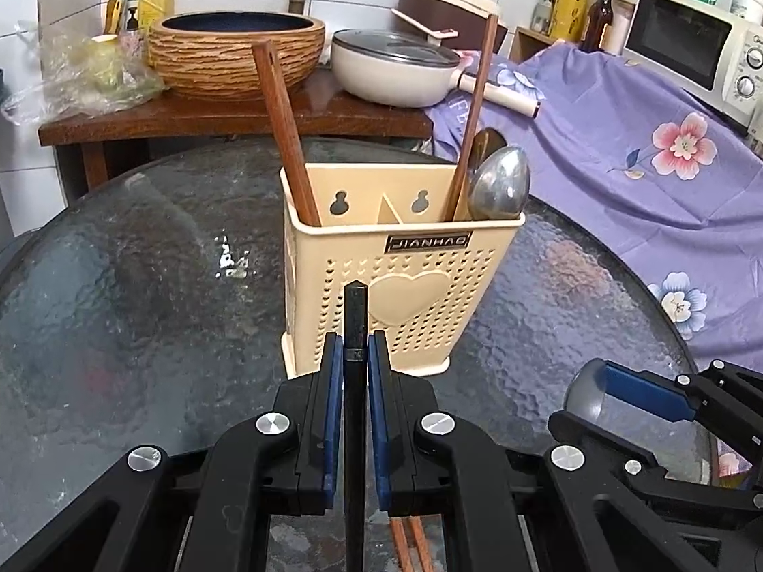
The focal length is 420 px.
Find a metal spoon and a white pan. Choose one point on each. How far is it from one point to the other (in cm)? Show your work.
Metal spoon: pixel (500, 187), depth: about 24.5 cm
White pan: pixel (378, 67), depth: about 75.6 cm
Difference across the image: about 29.6 cm
Depth difference = 75.6 - 24.5 = 51.1 cm
Straight-line distance = sqrt(difference across the image^2 + depth difference^2) = sqrt(29.6^2 + 51.1^2) = 59.1 cm
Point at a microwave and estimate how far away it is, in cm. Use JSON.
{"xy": [678, 36], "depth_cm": 73.0}
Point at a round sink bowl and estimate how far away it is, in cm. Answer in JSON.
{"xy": [200, 54], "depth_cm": 66.2}
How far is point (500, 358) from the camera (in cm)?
35.2
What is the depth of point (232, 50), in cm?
66.4
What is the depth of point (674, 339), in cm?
39.5
